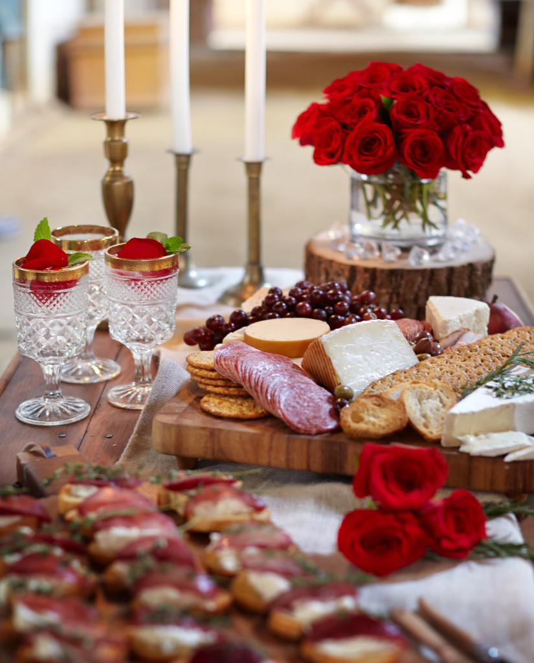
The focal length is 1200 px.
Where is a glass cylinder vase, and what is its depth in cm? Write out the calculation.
Position in the image: (398, 208)
Opposite edges: (350, 204), (446, 212)
Size in the image = √((446 − 350)² + (212 − 204)²) = 96 px
Actual size ≈ 11.2 cm
Depth = focal length × actual size / size in the image = 1200 × 11.2 / 96 = 140.0 cm
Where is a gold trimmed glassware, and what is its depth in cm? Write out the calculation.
Position in the image: (51, 336)
Opposite edges: (50, 270), (52, 425)
Size in the image = √((52 − 50)² + (425 − 270)²) = 155 px
Actual size ≈ 13.8 cm
Depth = focal length × actual size / size in the image = 1200 × 13.8 / 155 = 106.8 cm
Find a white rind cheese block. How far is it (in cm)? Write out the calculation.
Position in the image: (358, 355)
Opposite edges: (302, 366), (408, 344)
Size in the image = √((408 − 302)² + (366 − 344)²) = 108 px
Actual size ≈ 9.8 cm
Depth = focal length × actual size / size in the image = 1200 × 9.8 / 108 = 108.9 cm
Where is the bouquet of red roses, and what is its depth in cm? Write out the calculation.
Position in the image: (400, 136)
Opposite edges: (293, 126), (502, 146)
Size in the image = √((502 − 293)² + (146 − 126)²) = 210 px
Actual size ≈ 23.2 cm
Depth = focal length × actual size / size in the image = 1200 × 23.2 / 210 = 132.6 cm
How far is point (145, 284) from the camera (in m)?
1.090
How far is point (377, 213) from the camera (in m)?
1.411
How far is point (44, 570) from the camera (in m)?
0.823
